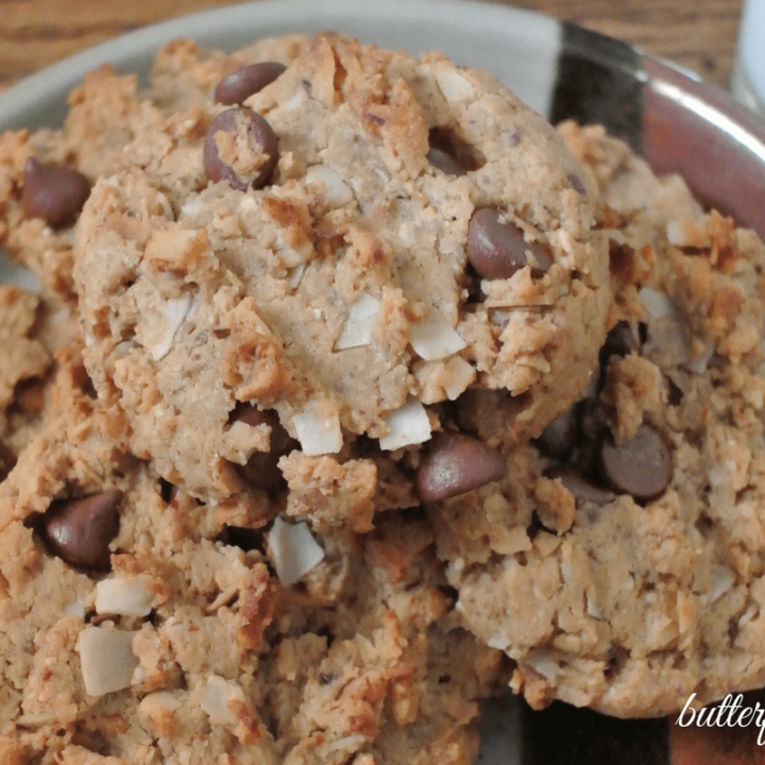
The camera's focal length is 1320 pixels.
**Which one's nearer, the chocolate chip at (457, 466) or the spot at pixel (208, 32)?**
chocolate chip at (457, 466)

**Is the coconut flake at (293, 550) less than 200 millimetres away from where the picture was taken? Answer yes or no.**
Yes.

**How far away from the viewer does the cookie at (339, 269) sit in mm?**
161

